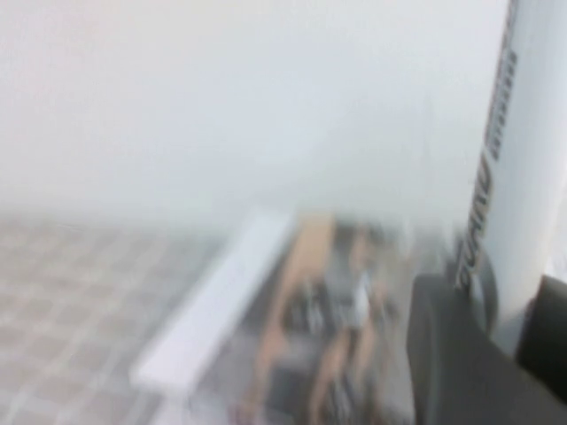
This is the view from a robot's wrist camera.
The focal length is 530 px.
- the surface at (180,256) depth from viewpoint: 587 millimeters
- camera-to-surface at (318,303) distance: 399 millimeters
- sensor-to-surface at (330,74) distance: 470 millimeters
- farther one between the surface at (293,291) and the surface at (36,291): the surface at (36,291)
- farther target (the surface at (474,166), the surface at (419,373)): the surface at (474,166)
